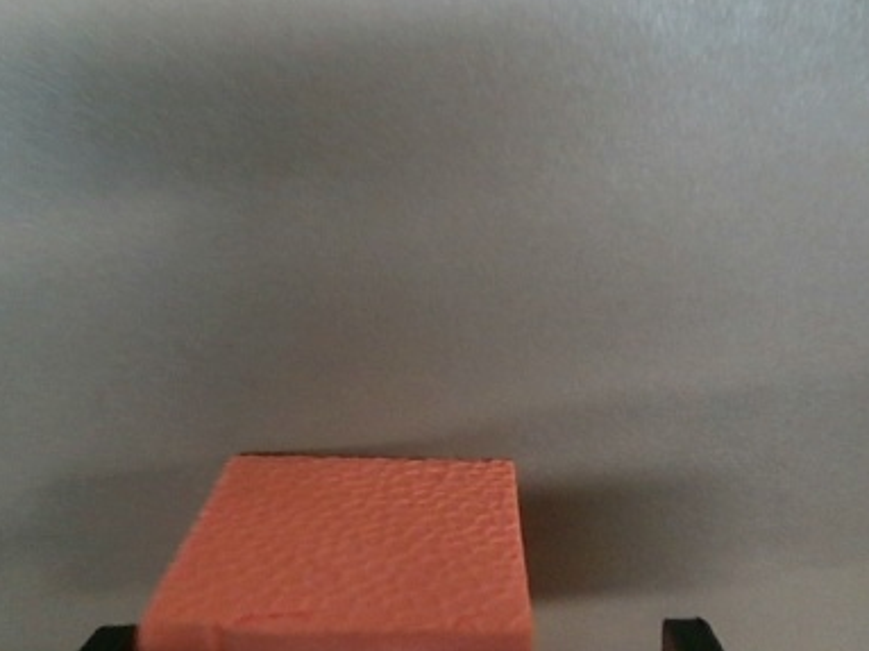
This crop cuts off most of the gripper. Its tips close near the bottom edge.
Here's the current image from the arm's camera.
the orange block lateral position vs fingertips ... Left by 0.008 m
